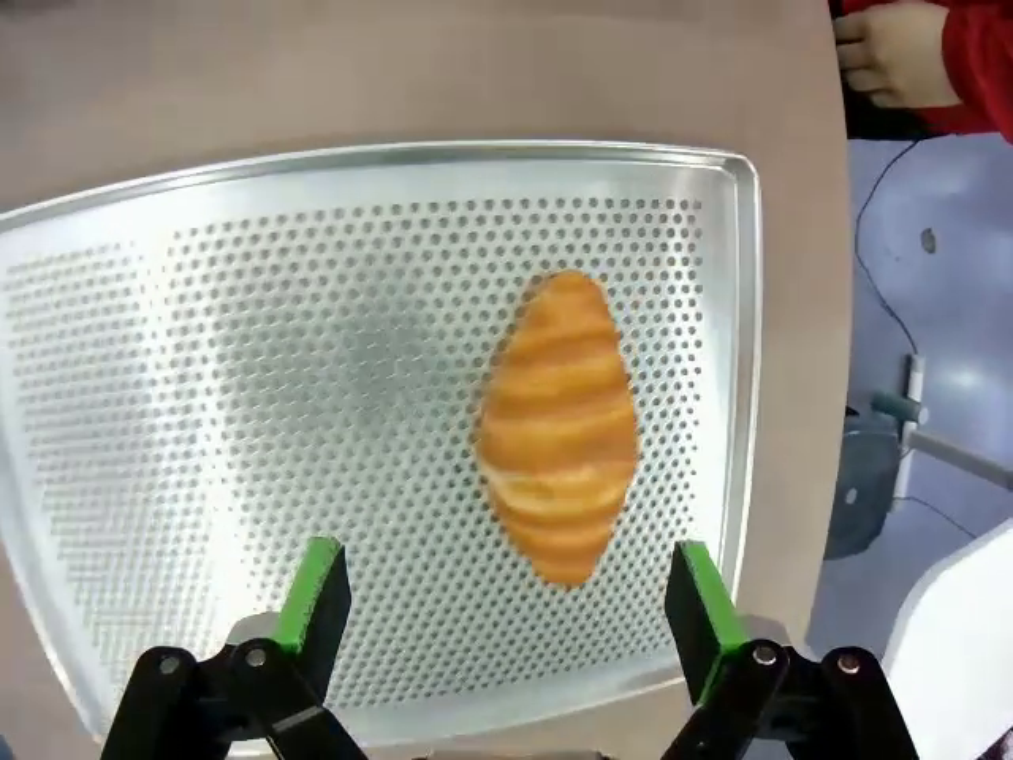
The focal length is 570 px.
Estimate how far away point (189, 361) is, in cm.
22.7
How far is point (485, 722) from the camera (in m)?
0.293
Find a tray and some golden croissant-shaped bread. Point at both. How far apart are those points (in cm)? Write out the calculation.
Tray: at (247, 347), depth ≈ 23.1 cm
Golden croissant-shaped bread: at (557, 426), depth ≈ 22.6 cm
Gap across the image ≈ 13.7 cm
Depth gap = 23.1 − 22.6 = 0.5 cm
Distance = √(gap across the image² + depth gap²) = √(13.7² + 0.5²) = 13.7 cm
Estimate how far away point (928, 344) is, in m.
1.474
